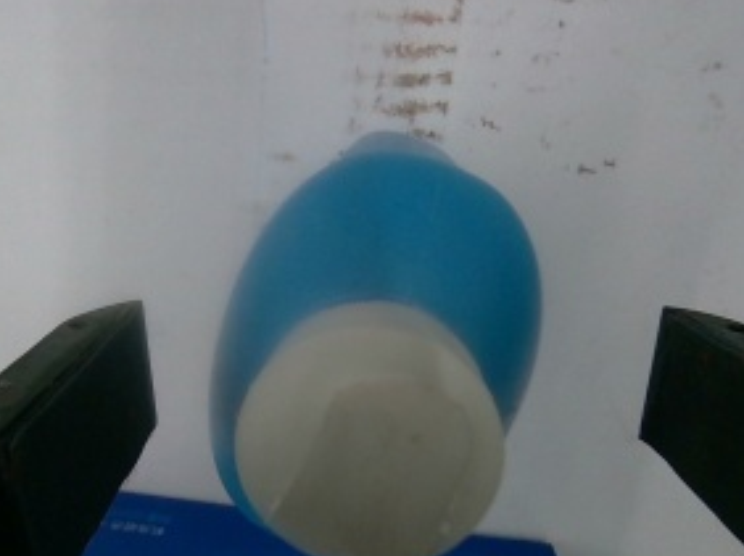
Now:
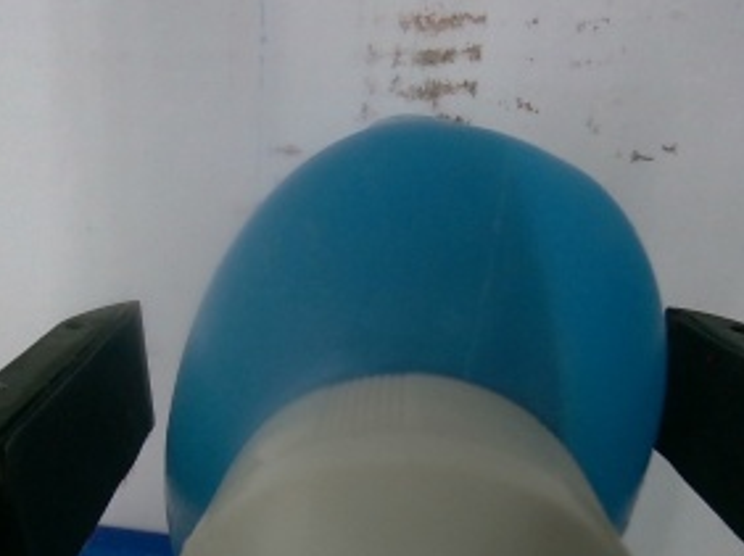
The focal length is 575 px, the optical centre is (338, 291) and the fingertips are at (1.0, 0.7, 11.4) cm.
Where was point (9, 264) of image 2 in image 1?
[32, 252]
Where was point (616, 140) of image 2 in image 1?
[565, 156]
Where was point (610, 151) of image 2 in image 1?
[560, 164]
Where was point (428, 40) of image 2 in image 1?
[407, 66]
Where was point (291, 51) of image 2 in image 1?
[289, 71]
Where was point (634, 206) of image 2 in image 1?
[579, 212]
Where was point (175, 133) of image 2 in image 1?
[185, 139]
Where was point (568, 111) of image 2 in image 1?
[524, 130]
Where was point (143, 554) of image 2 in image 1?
[148, 513]
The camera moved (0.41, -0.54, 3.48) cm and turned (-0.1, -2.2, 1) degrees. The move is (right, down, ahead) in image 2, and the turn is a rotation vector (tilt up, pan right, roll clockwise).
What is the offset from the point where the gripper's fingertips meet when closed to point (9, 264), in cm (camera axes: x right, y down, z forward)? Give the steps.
Same point in image 1: (32, 252)
Lens distortion: small
With the camera's turn undone = (32, 252) rotated by (0.1, 2.2, -1) degrees = (59, 257)
Parallax in x = 59 - 9 = 50 px
Pixels from centre = 59 - 338 = -279 px
Depth = (focal length * move right - pixels from centre * move ahead) / parallax = (575 * 0.41 - (-279) * 3.48) / 50 = (235.75 - (-970.92)) / 50 = 1206.67 / 50 = 24.1 cm
Right of the camera ~ -13.9 cm
Down from the camera ~ -1.1 cm
From the fingertips = (right, down, depth) - fingertips = (-13.9, -1.1, 24.1) - (1.0, 0.7, 11.4) = (-14.9, -1.8, 12.7) cm
Between the fingers? no
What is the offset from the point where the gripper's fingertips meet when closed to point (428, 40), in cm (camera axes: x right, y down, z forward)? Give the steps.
Same point in image 1: (407, 66)
Lens distortion: small
With the camera's turn undone = (407, 66) rotated by (0.1, 2.2, -1) degrees = (426, 62)
Parallax in y = 62 - 40 = 22 px
Pixels from centre = 62 - 291 = -229 px
Depth = (focal length * move down - pixels from centre * move ahead) / parallax = (575 * (-0.54) - (-229) * 3.48) / 22 = (-310.5 - (-796.92)) / 22 = 486.42 / 22 = 22.1 cm
Right of the camera = (x - centre x) * depth / focal length = (428 - 338) * 22.1 / 575 = 3.5 cm
Down from the camera = (y - centre y) * depth / focal length = (40 - 291) * 22.1 / 575 = -9.6 cm
From the fingertips = (right, down, depth) - fingertips = (3.5, -9.6, 22.1) - (1.0, 0.7, 11.4) = (2.5, -10.3, 10.7) cm
Between the fingers? no
